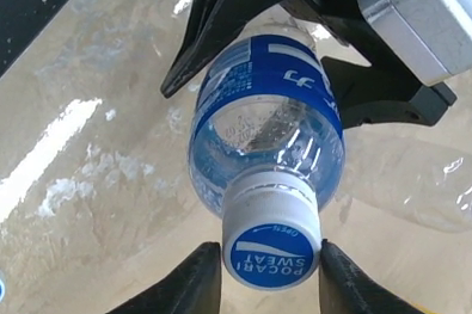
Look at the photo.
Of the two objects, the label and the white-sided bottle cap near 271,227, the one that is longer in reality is the white-sided bottle cap.
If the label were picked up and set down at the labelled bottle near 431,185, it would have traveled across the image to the right.
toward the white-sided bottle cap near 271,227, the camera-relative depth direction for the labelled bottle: closer
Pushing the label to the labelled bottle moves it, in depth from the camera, farther
